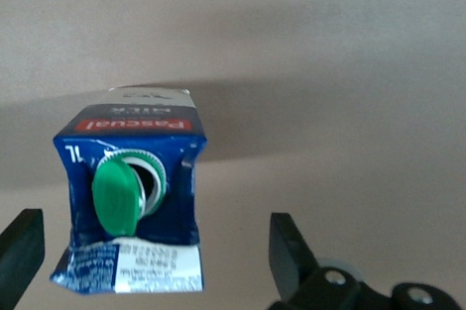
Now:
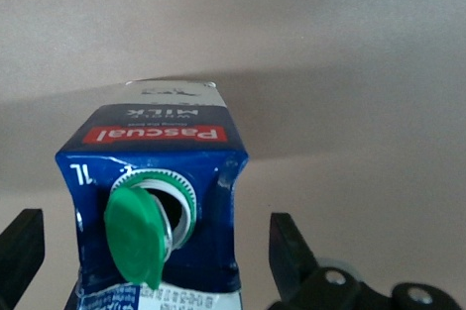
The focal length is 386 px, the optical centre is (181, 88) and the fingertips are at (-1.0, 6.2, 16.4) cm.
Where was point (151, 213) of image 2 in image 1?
[129, 177]
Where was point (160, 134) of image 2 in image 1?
[137, 124]
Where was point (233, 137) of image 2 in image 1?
[197, 127]
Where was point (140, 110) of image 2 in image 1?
[121, 108]
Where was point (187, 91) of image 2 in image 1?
[163, 95]
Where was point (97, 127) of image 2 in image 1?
[86, 119]
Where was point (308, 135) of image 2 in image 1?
[273, 137]
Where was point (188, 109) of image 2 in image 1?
[162, 108]
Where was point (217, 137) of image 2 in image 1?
[184, 127]
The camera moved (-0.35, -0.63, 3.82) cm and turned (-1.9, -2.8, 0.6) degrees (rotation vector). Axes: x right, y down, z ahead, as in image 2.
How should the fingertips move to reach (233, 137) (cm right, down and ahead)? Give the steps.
In image 1: (197, 127)
Lens distortion: small
Corrected for the turn = (197, 127) rotated by (1.9, 2.8, -0.6) degrees = (216, 114)
Shift in y = 114 - 137 = -23 px
Pixels from centre = 114 - 88 = 26 px
Depth = (focal length * move down - pixels from centre * move ahead) / shift = (386 * (-0.63) - 26 * 3.82) / (-23) = (-243.18 - 99.32) / (-23) = -342.5 / (-23) = 14.9 cm
Right of the camera = (x - centre x) * depth / focal length = (233 - 181) * 14.9 / 386 = 2.0 cm
Down from the camera = (y - centre y) * depth / focal length = (137 - 88) * 14.9 / 386 = 1.9 cm
From the fingertips = (right, down, depth) - fingertips = (2.0, 1.9, 14.9) - (-1.0, 6.2, 16.4) = (3.0, -4.3, -1.5) cm
Would closing now pinch that exact spot? no
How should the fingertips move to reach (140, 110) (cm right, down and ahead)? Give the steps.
In image 1: (121, 108)
Lens distortion: small
Corrected for the turn = (121, 108) rotated by (1.9, 2.8, -0.6) degrees = (140, 96)
Shift in y = 96 - 110 = -14 px
Pixels from centre = 96 - 88 = 8 px
Depth = (focal length * move down - pixels from centre * move ahead) / shift = (386 * (-0.63) - 8 * 3.82) / (-14) = (-243.18 - 30.56) / (-14) = -273.74 / (-14) = 19.6 cm
Right of the camera = (x - centre x) * depth / focal length = (140 - 181) * 19.6 / 386 = -2.1 cm
Down from the camera = (y - centre y) * depth / focal length = (110 - 88) * 19.6 / 386 = 1.1 cm
From the fingertips = (right, down, depth) - fingertips = (-2.1, 1.1, 19.6) - (-1.0, 6.2, 16.4) = (-1.1, -5.1, 3.2) cm
Would closing now pinch that exact spot? no
